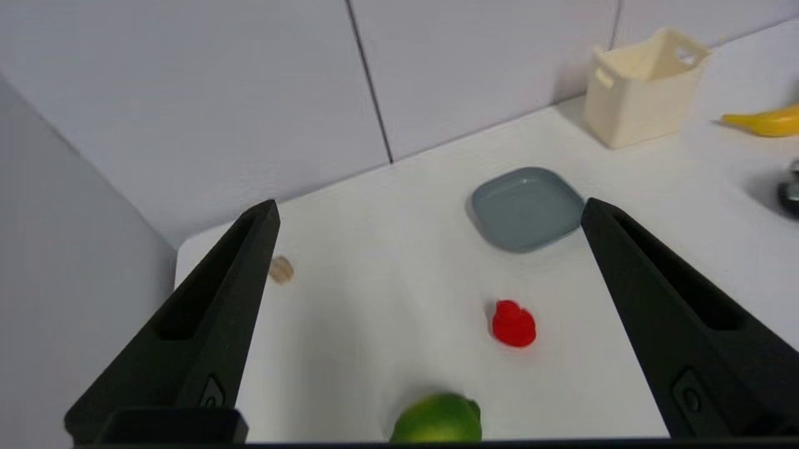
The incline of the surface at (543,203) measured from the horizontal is 2°.
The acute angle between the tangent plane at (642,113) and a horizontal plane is 89°.
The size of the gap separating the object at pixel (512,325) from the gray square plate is 9.7 centimeters.
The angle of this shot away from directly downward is 43°.
